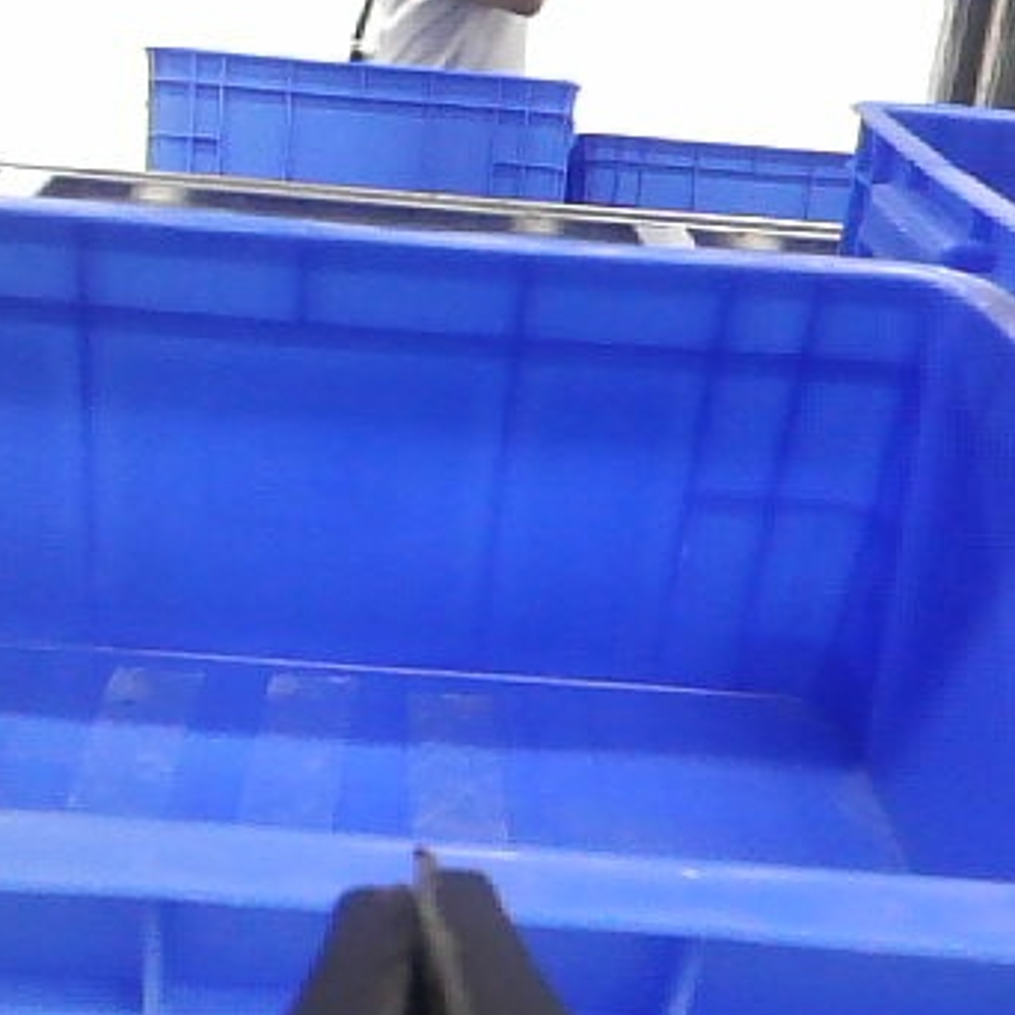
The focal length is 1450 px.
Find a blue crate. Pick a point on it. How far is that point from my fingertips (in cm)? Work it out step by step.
Where the fingertips would meet: pixel (418, 986), depth ≈ 11.7 cm
Blue crate: pixel (250, 117), depth ≈ 113.6 cm
Ahead = object depth − fingertip depth = 113.6 − 11.7 = 101.9 cm
Right of the fingertips ≈ -12.5 cm
Down from the fingertips ≈ -40.2 cm
Distance = √(ahead² + right² + down²) = √(101.9² + (-12.5)² + (-40.2)²) = 110.3 cm
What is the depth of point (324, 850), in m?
0.181
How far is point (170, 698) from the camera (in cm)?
47.1
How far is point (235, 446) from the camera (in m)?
0.457
